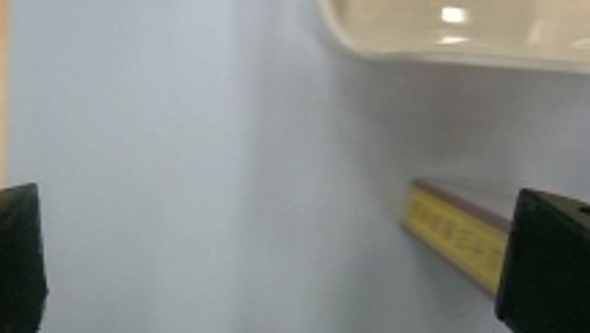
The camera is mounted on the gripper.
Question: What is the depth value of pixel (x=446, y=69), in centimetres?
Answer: 25.7

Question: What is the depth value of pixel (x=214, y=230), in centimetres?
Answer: 25.2

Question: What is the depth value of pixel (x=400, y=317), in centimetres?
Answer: 26.7

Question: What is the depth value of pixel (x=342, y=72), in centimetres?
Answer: 25.1

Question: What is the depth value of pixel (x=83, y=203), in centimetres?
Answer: 24.2

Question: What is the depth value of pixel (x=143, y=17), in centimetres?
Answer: 23.8

